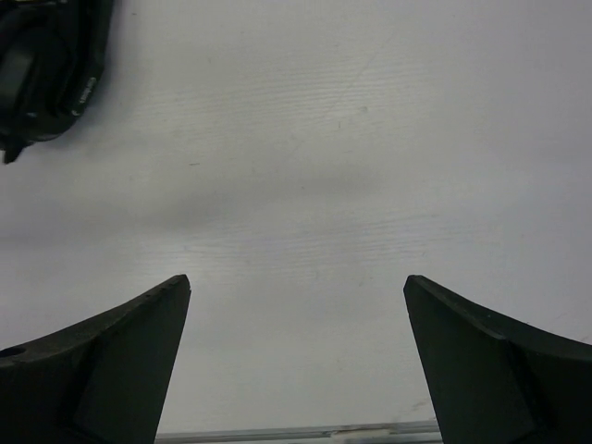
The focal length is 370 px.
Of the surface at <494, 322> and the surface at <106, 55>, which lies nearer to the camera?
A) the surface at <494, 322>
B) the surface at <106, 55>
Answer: A) the surface at <494, 322>
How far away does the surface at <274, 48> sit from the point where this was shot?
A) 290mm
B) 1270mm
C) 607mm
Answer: A) 290mm
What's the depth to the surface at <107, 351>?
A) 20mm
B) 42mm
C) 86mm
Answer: C) 86mm
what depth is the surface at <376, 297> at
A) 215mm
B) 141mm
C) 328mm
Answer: C) 328mm
